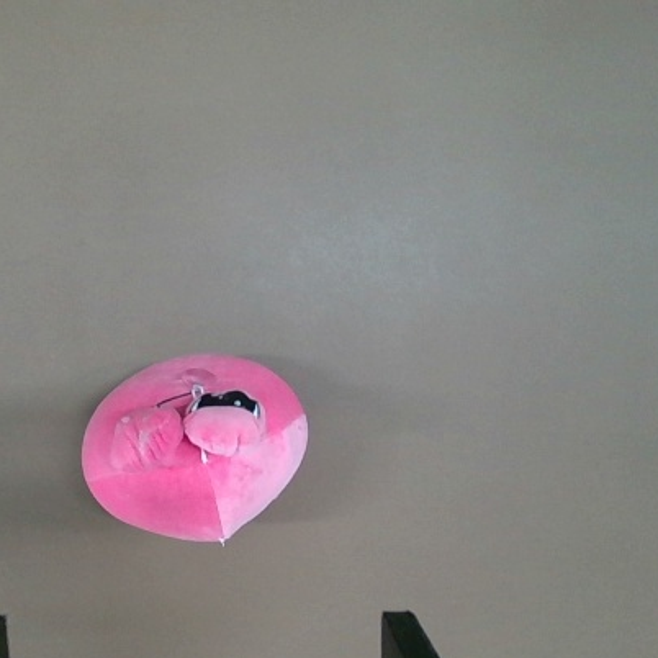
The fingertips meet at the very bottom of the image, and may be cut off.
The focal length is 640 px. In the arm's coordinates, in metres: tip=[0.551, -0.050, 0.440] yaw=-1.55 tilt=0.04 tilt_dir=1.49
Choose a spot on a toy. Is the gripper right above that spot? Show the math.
Toy: at (197, 446)
Spot straight below the gripper: (234, 438)
Error right in the image ≈ -0.026 m
Error up in the image ≈ -0.008 m
Image right, in the arm's axes = (cos(yaw), sin(yaw)) = (cos(-1.55), sin(-1.55)) = (0.021, -1.000)
Image up, in the arm's axes = (-sin(yaw), cos(yaw)) = (1.000, 0.021)
Move = error right × image right + error up × image up = -0.026 × (0.021, -1.000) + (-0.008) × (1.000, 0.021) = (-0.009, 0.026) m
Goal = tip + move = (0.551, -0.050) + (-0.009, 0.026) = (0.542, -0.024) m
Length of the move = √((-0.009)² + 0.026²) = 0.028 m
Lined up (within 0.02 m)? 0.028 ≥ 0.02, so no
